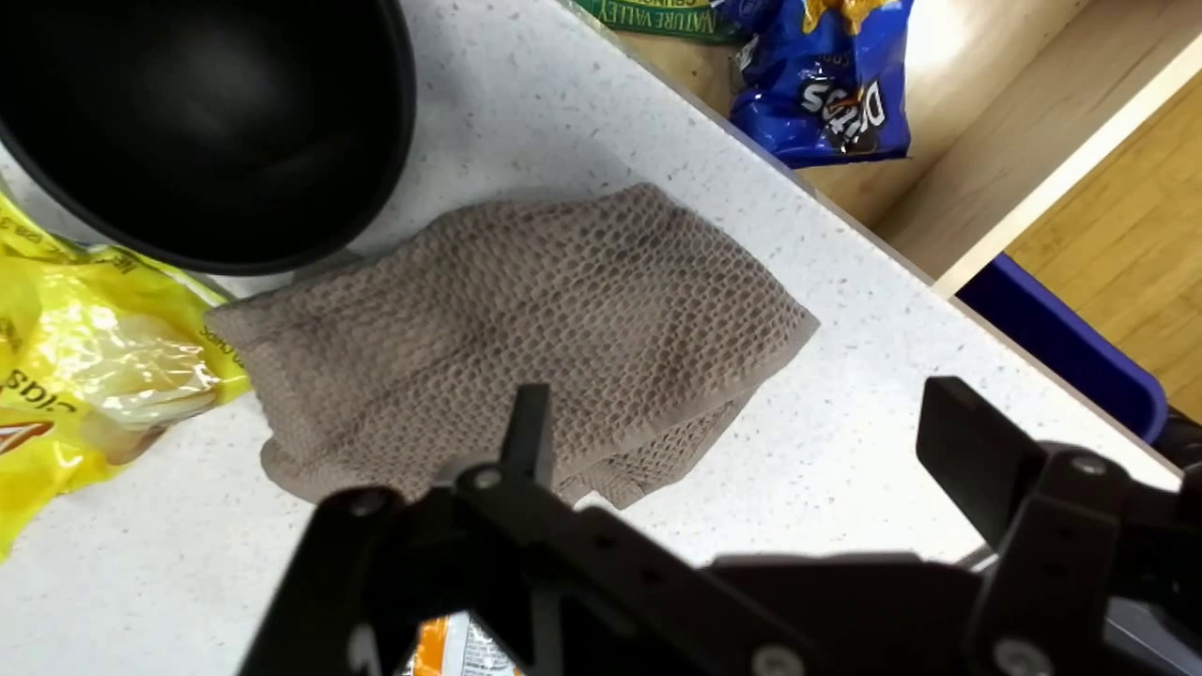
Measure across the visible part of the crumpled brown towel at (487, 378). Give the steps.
True size ≈ 21.0 cm
Endpoints: (265, 467), (766, 268)
Apparent size = √((766 - 265)² + (467 - 268)²) = 539 px
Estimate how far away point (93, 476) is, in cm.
30.4
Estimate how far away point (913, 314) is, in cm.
29.0
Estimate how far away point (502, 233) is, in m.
0.226
